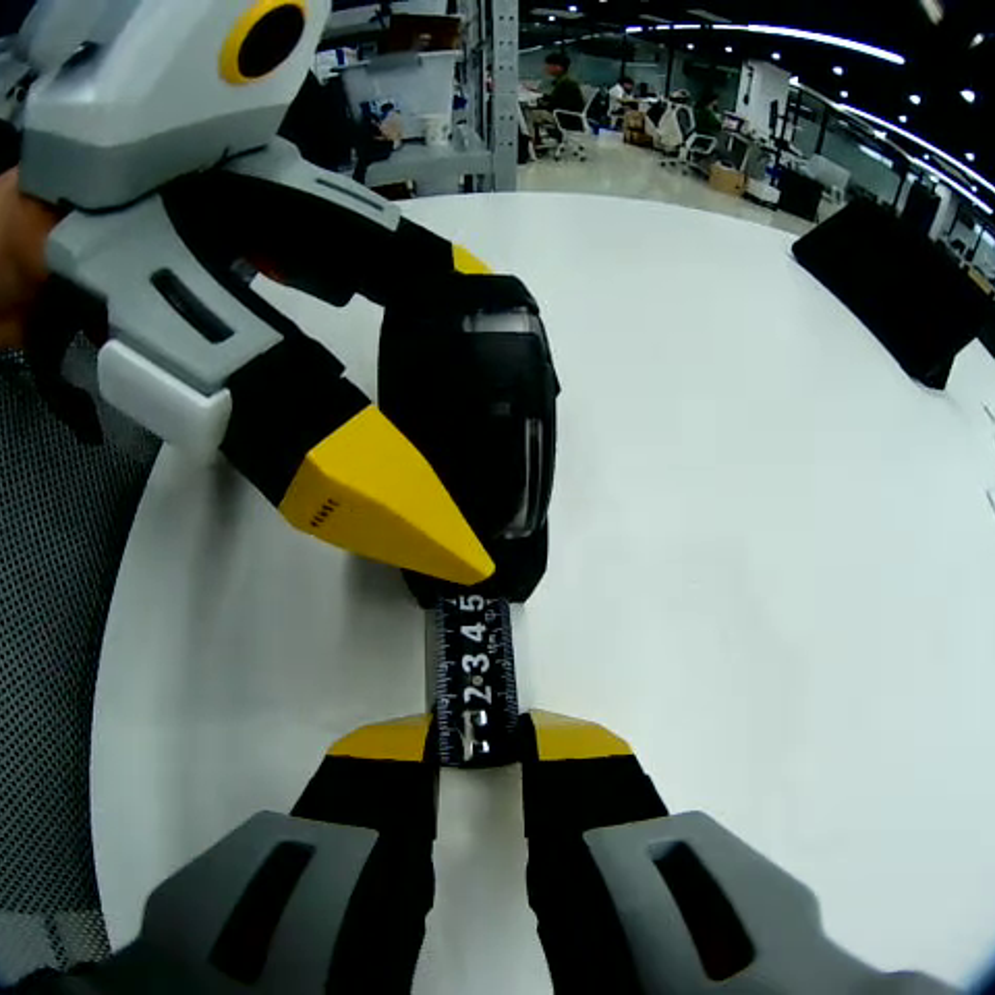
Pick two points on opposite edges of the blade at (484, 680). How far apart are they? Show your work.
Actual size ≈ 2.3 cm
Opposite edges: (434, 684), (515, 678)
Size in the image = √((515 − 434)² + (684 − 678)²) = 81 px
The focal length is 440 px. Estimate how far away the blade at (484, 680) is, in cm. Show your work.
Distance = focal length × actual size / size in the image = 440 × 2.3 / 81 = 12.5 cm
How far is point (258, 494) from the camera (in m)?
0.175
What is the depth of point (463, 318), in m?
0.096
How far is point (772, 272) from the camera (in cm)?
30.1
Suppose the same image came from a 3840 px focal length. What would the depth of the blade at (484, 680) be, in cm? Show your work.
Distance = focal length × actual size / size in the image = 3840 × 2.3 / 81 = 109.0 cm
